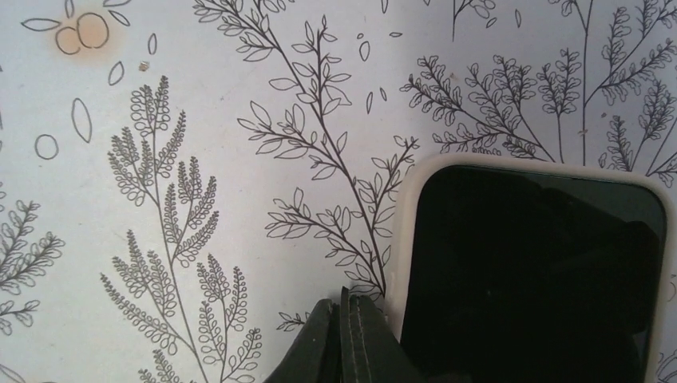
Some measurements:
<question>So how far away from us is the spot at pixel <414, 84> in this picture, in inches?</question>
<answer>I'd say 3.7 in.</answer>
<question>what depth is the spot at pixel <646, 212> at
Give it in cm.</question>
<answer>About 9.0 cm from the camera.</answer>
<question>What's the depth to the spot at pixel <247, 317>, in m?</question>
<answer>0.095 m, roughly.</answer>
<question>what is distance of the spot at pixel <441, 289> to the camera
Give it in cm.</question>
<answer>Roughly 8.8 cm from the viewpoint.</answer>
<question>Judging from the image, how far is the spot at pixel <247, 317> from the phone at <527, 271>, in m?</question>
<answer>Approximately 0.076 m.</answer>
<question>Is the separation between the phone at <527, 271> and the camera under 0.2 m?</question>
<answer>yes</answer>
